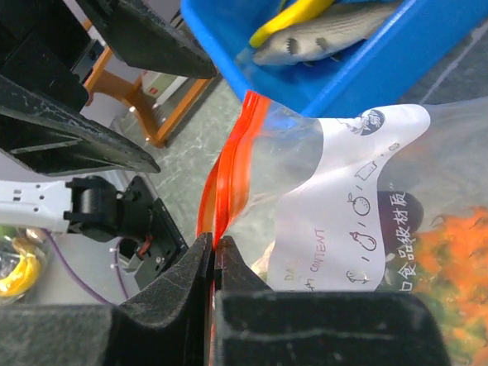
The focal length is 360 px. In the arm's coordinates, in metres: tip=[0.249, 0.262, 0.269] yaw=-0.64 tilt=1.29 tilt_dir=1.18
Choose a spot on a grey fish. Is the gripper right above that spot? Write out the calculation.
Grey fish: at (313, 40)
Spot straight below the gripper: (408, 282)
Error right in the picture ≈ -0.050 m
Error up in the picture ≈ 0.275 m
Picture right, in the arm's axes = (cos(yaw), sin(yaw)) = (cos(-0.64), sin(-0.64)) = (0.802, -0.597)
Picture up, in the arm's axes = (-sin(yaw), cos(yaw)) = (0.597, 0.802)
Move = error right × picture right + error up × picture up = -0.050 × (0.802, -0.597) + 0.275 × (0.597, 0.802) = (0.124, 0.250) m
New position = tip + move = (0.249, 0.262) + (0.124, 0.250) = (0.373, 0.512) m
Length of the move = √(0.124² + 0.250²) = 0.279 m
Lined up (within 0.02 m)? 0.279 ≥ 0.02, so no
